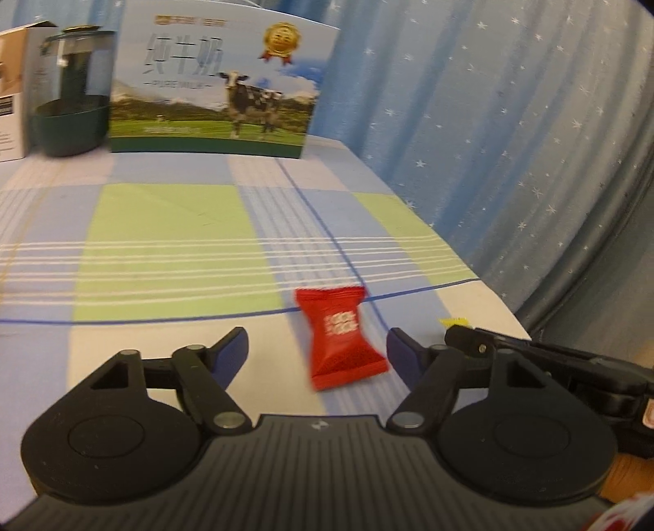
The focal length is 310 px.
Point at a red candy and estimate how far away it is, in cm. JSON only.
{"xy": [343, 358], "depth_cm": 17.5}
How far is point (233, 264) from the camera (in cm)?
22.8
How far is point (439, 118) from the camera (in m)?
0.60
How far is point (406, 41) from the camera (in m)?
0.48
